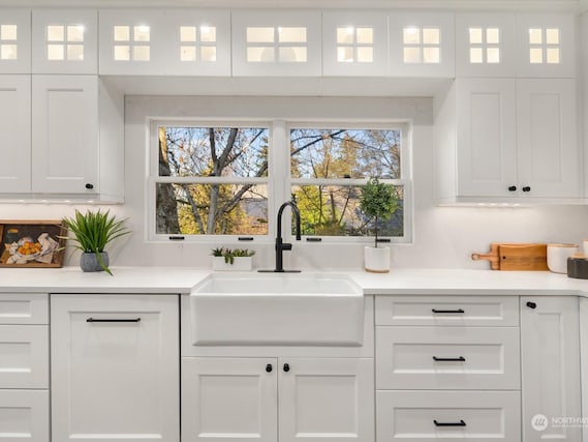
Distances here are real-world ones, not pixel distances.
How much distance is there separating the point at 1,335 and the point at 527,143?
2871 millimetres

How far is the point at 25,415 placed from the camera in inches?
63.4

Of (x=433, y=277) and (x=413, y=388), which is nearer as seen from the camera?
(x=413, y=388)

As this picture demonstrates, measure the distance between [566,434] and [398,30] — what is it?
218 centimetres

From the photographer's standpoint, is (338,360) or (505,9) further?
(505,9)

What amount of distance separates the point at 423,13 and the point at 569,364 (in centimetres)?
193

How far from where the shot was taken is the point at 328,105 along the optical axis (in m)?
2.35

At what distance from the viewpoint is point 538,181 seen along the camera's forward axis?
2054mm

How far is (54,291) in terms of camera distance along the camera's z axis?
1.61m

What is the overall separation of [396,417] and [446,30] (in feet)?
6.71

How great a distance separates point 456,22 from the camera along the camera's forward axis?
203 centimetres

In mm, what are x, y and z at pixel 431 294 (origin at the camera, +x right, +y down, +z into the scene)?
(638, 341, 1681)

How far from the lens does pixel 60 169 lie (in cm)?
195

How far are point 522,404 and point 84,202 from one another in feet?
8.32

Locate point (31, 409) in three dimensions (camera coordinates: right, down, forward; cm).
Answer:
(-121, 87, 161)

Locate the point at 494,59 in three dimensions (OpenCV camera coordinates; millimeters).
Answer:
(1128, -910, 2050)

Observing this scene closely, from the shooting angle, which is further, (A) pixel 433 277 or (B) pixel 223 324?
(A) pixel 433 277

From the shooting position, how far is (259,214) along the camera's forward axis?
241 centimetres

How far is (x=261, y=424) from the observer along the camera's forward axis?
64.4 inches

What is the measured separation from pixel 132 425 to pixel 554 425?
6.41ft

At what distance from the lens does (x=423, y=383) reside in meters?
1.67
